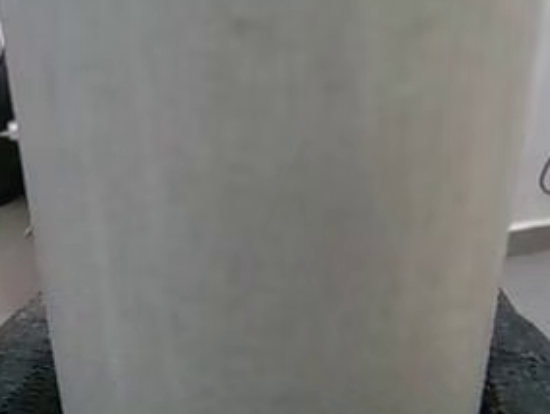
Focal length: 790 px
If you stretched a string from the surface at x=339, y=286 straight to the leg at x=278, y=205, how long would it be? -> 7 mm.
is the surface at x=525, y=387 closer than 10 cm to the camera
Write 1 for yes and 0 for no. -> 1
